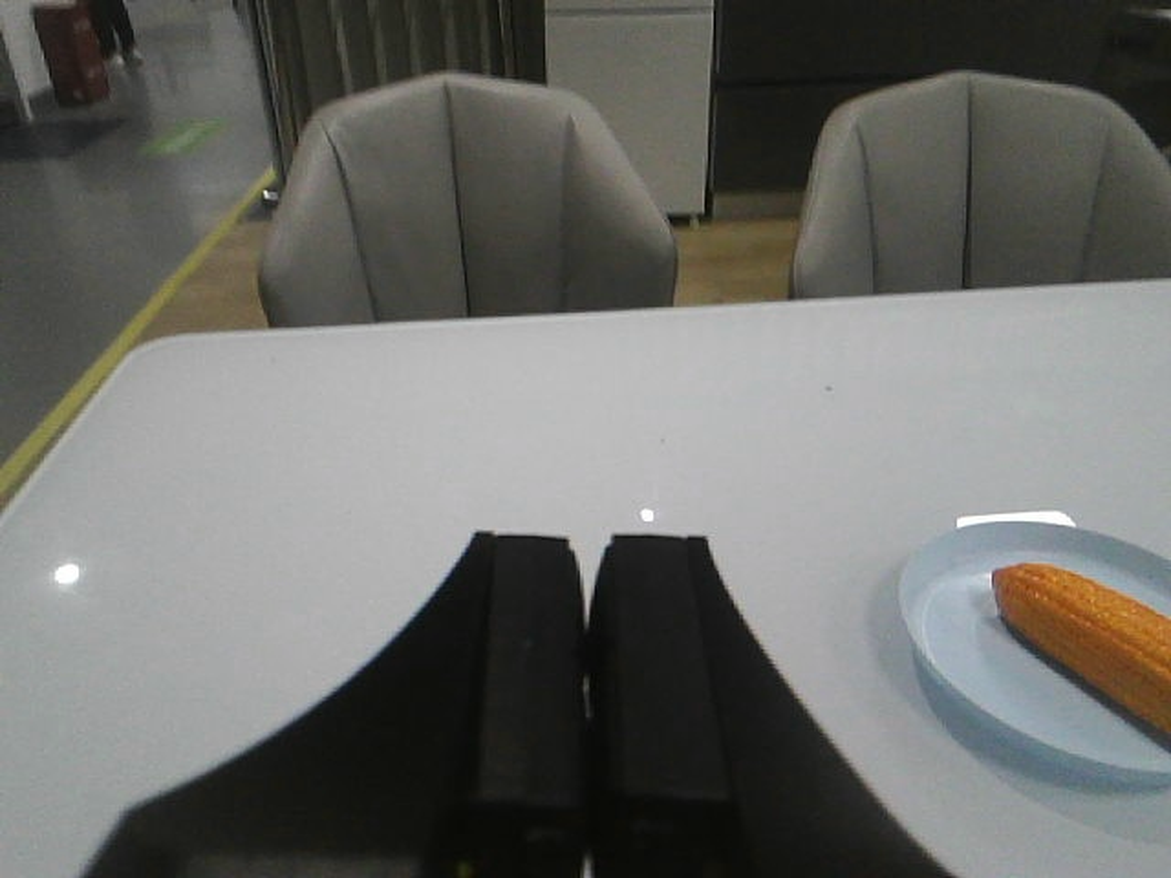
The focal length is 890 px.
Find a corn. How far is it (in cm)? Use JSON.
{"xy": [1087, 626], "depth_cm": 45.6}
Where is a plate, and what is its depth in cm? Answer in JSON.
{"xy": [970, 650], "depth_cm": 48.8}
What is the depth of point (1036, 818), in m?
0.402
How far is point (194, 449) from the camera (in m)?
0.694
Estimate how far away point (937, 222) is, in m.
1.078
